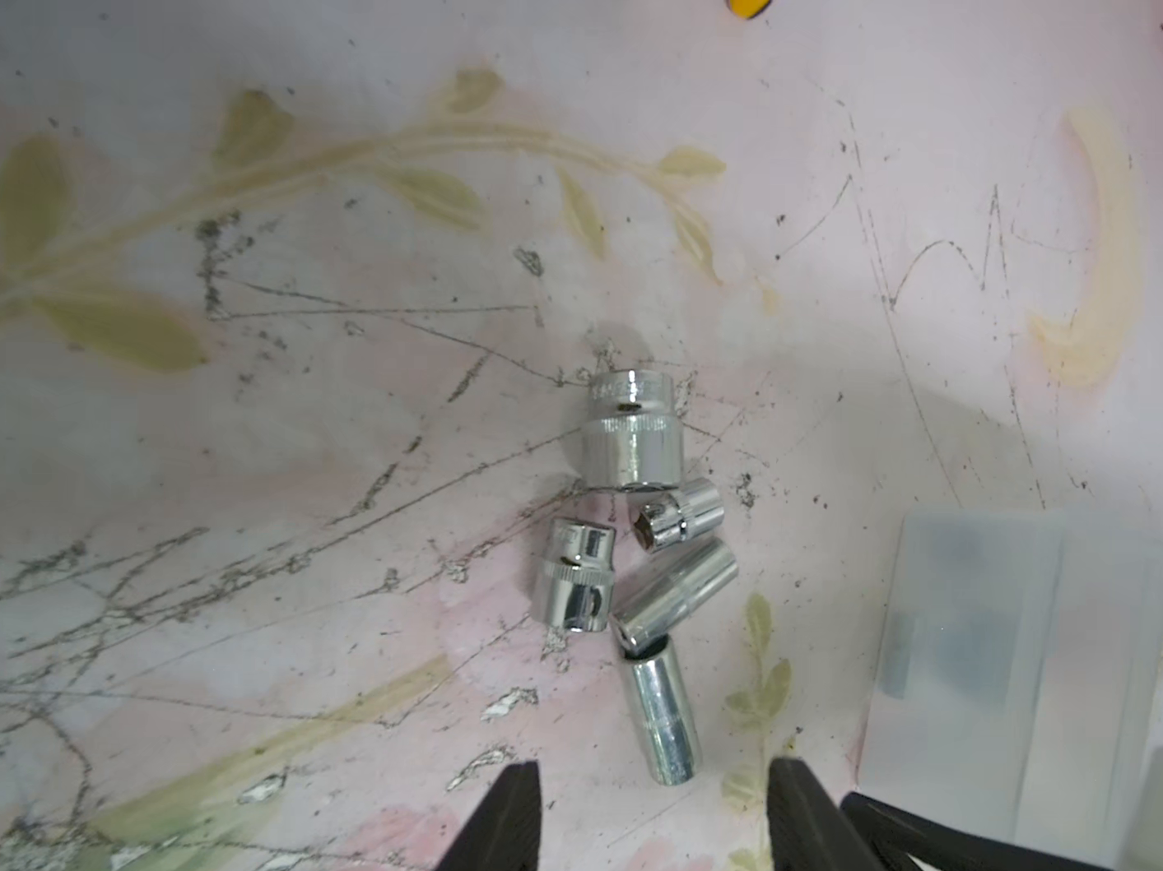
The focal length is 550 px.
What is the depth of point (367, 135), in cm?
14.6
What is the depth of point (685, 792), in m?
0.215
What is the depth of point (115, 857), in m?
0.131
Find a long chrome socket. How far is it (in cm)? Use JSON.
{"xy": [700, 570], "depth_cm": 19.4}
